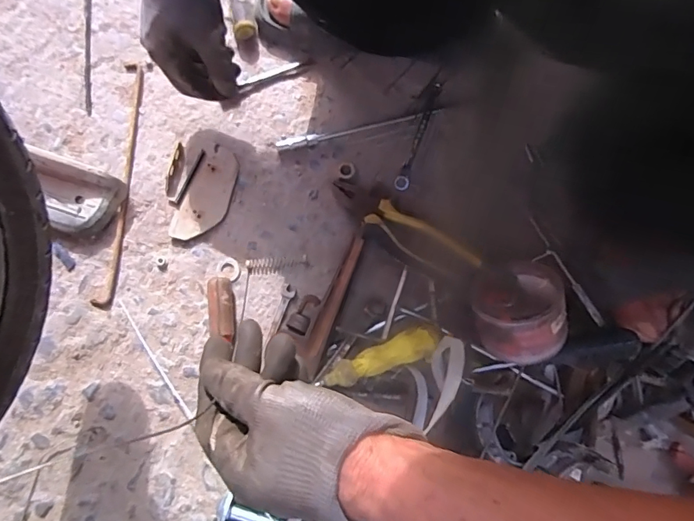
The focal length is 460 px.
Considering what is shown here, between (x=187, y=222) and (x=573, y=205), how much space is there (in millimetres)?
461

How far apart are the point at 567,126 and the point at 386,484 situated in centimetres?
51.2

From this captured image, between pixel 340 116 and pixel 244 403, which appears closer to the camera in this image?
pixel 244 403

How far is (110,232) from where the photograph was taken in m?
0.51

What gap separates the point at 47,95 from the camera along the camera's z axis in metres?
0.54

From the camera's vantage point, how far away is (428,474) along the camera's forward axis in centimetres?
22.6

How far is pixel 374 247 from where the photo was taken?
0.52m

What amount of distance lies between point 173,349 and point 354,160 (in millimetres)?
302

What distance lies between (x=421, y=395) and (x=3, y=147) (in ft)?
1.37

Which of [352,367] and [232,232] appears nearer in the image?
[352,367]

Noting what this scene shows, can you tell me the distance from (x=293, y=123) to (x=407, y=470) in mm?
436

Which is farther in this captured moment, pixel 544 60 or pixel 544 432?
pixel 544 60

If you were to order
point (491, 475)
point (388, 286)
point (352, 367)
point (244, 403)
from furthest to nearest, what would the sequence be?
point (388, 286)
point (352, 367)
point (244, 403)
point (491, 475)

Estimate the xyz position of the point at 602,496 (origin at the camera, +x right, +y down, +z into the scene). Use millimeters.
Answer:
(110, 103, 209)

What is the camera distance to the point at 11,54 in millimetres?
545

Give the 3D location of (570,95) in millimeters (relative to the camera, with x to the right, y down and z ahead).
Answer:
(268, -199, 576)

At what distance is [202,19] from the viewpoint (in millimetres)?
403

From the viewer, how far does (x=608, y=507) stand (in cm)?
20.4

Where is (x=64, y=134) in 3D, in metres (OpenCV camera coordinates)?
(-0.348, -0.155, 0.534)

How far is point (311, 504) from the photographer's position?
0.22 meters

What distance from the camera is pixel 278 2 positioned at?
21.25 inches

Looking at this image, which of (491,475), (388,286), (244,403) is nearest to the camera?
(491,475)

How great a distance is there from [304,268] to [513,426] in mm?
274
